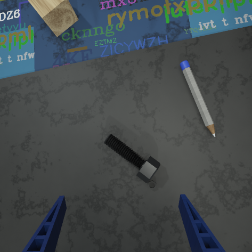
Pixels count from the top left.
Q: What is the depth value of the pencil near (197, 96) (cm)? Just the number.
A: 24.3
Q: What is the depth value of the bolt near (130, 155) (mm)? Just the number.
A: 232
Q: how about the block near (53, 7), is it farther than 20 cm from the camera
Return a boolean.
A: true
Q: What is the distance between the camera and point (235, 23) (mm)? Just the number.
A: 264
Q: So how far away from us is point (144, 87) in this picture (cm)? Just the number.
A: 26.4
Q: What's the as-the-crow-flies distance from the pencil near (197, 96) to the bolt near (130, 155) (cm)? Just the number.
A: 11.0
